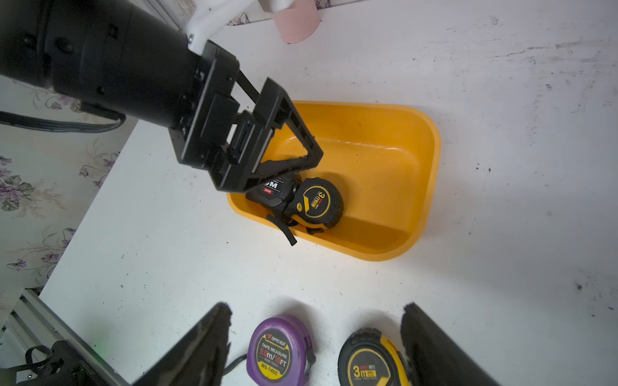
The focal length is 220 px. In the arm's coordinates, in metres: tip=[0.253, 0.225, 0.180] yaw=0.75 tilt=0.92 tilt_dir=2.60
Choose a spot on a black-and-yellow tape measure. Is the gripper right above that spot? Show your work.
Black-and-yellow tape measure: at (372, 363)
Going straight down, the gripper lands at: (364, 302)
Offset right in the image ≈ 0.008 m
Offset up in the image ≈ -0.046 m
Image right, in the arm's axes = (cos(yaw), sin(yaw)) = (cos(0.75), sin(0.75)) = (0.732, 0.682)
Image up, in the arm's axes = (-sin(yaw), cos(yaw)) = (-0.682, 0.732)
Move = offset right × image right + offset up × image up = 0.008 × (0.732, 0.682) + (-0.046) × (-0.682, 0.732) = (0.037, -0.028) m
Target = tip + move = (0.253, 0.225) + (0.037, -0.028) = (0.290, 0.197) m
Distance to move = √(0.037² + (-0.028)²) = 0.046 m
Lined up (within 0.02 m)? 0.046 ≥ 0.02, so no
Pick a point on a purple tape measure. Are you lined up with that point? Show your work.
Purple tape measure: at (280, 355)
Going straight down, the gripper lands at: (364, 302)
Offset right in the image ≈ -0.085 m
Offset up in the image ≈ -0.048 m
Image right, in the arm's axes = (cos(yaw), sin(yaw)) = (cos(0.75), sin(0.75)) = (0.732, 0.682)
Image up, in the arm's axes = (-sin(yaw), cos(yaw)) = (-0.682, 0.732)
Move = offset right × image right + offset up × image up = -0.085 × (0.732, 0.682) + (-0.048) × (-0.682, 0.732) = (-0.029, -0.093) m
Target = tip + move = (0.253, 0.225) + (-0.029, -0.093) = (0.224, 0.132) m
Distance to move = √((-0.029)² + (-0.093)²) = 0.097 m
Lined up (within 0.02 m)? 0.097 ≥ 0.02, so no
